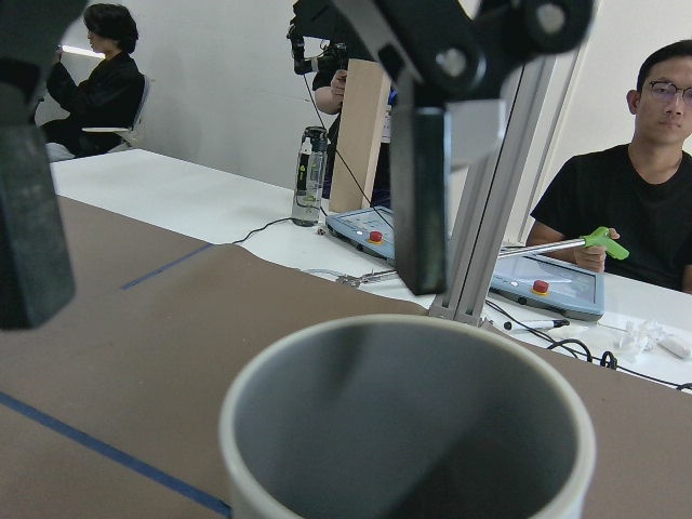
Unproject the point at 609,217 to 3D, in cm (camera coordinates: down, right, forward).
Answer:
(-11.1, 72.7, 138.8)

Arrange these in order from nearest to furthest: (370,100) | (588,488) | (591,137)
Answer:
(588,488), (370,100), (591,137)

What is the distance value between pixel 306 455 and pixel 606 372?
1.918 feet

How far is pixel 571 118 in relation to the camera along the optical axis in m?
2.267

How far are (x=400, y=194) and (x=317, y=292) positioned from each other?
58.2 cm

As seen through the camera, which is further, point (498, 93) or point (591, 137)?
point (591, 137)

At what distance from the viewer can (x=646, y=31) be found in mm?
2060

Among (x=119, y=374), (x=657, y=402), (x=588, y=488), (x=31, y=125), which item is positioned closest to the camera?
(x=31, y=125)

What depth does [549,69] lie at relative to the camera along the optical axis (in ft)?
1.721

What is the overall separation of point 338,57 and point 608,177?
2.676ft

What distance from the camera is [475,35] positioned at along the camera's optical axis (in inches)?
4.49

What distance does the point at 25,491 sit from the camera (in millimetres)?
357

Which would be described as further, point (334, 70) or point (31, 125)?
point (334, 70)

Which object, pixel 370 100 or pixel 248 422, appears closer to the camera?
pixel 248 422

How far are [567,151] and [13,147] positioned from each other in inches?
99.10

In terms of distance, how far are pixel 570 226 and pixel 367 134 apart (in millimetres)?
657

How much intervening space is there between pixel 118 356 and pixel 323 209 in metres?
0.905

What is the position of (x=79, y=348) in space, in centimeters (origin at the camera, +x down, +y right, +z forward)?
(9.4, -27.6, 51.4)

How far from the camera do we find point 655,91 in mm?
1278

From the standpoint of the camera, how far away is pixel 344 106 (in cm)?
127.3

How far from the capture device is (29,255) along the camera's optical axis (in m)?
0.096

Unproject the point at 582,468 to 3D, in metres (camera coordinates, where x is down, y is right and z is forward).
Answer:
(0.045, 0.051, 0.107)

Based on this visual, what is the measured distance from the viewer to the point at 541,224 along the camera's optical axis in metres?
1.502
